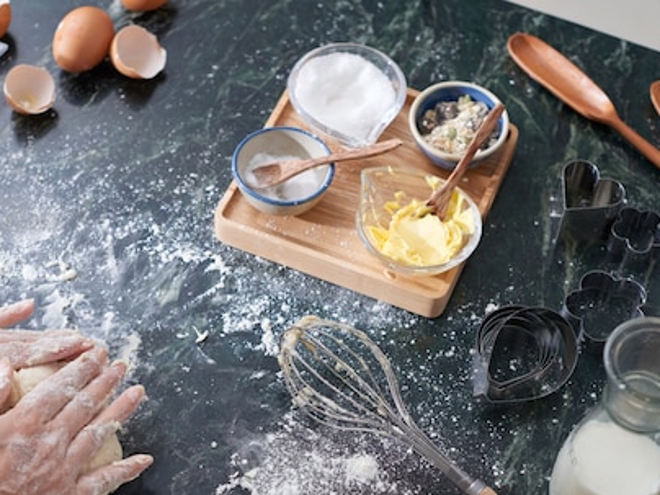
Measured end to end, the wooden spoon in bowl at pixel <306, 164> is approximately 5 inches.
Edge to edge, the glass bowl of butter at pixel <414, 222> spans 4 inches.
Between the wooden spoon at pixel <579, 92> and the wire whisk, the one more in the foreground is the wire whisk.
